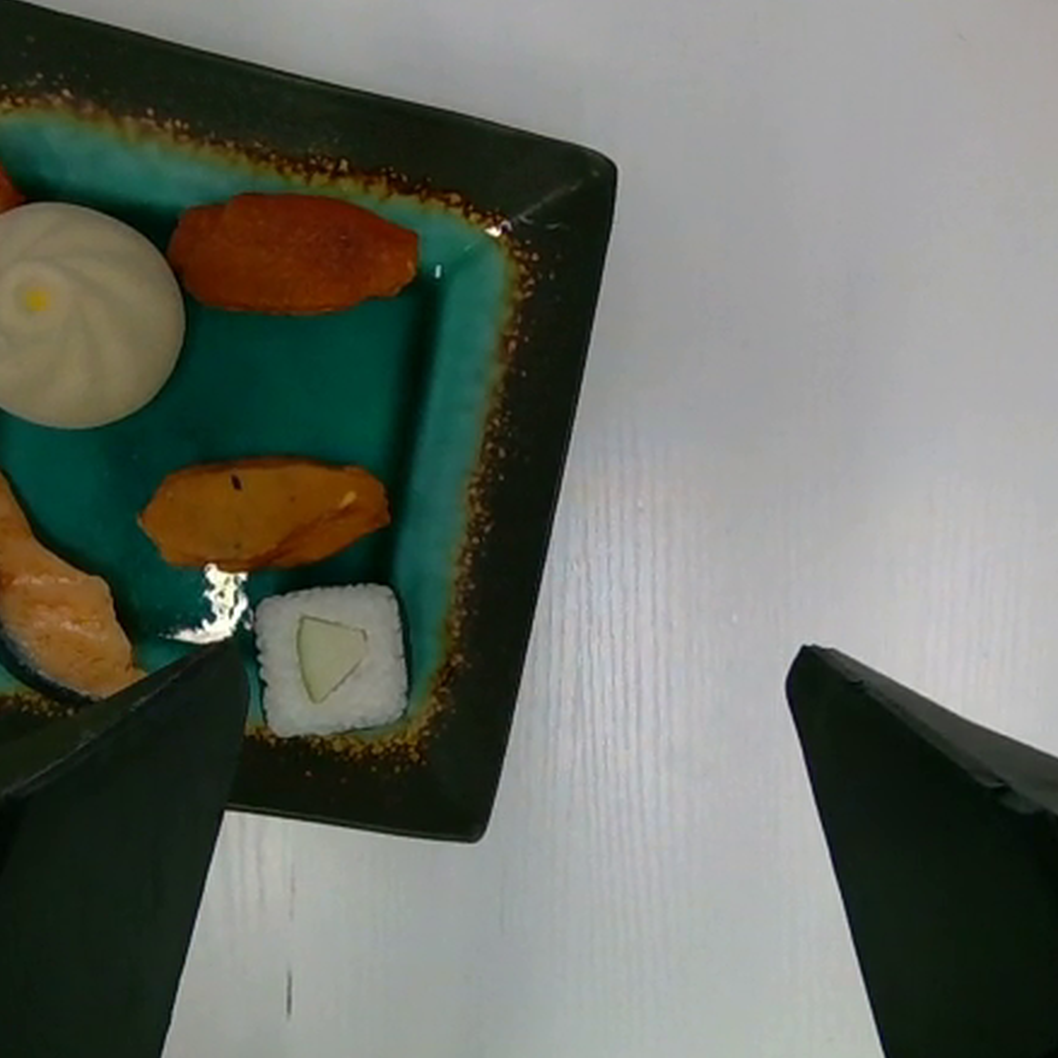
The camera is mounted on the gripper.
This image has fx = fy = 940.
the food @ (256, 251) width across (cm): 3.2
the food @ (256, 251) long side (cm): 6.8
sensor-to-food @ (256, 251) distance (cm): 25.6
